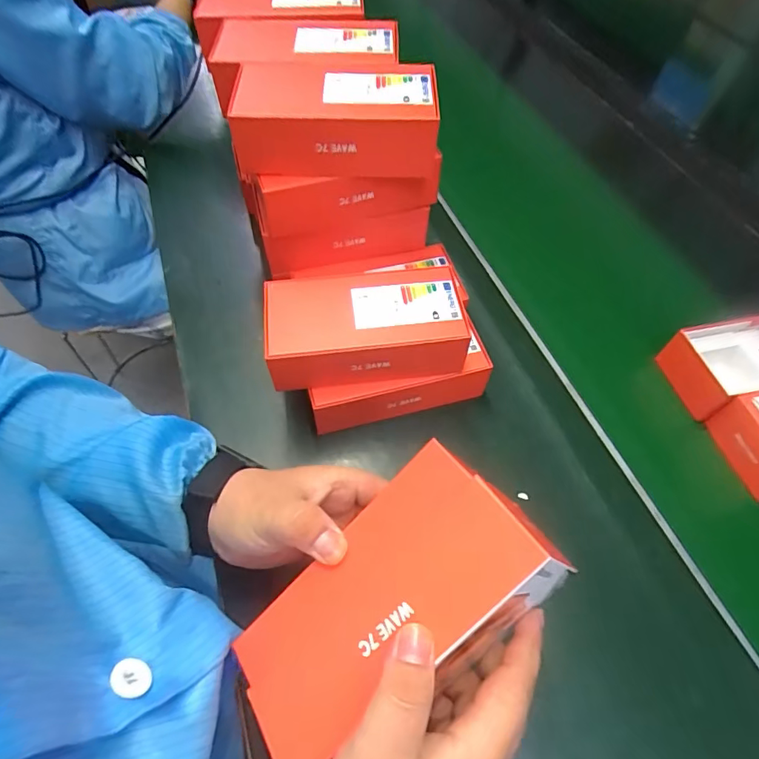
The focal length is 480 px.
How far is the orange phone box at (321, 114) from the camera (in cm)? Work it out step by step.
Edge pixels: (227, 120), (439, 120)
Physical size ≈ 19.8 cm
Size in the image = 439 - 227 = 212 px
Distance = focal length * physical size / size in the image = 480 * 19.8 / 212 = 44.8 cm
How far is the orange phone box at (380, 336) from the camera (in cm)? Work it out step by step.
Edge pixels: (263, 345), (468, 328)
Physical size ≈ 19.5 cm
Size in the image = sqrt((468 - 263)^2 + (345 - 328)^2) = 206 px
Distance = focal length * physical size / size in the image = 480 * 19.5 / 206 = 45.4 cm
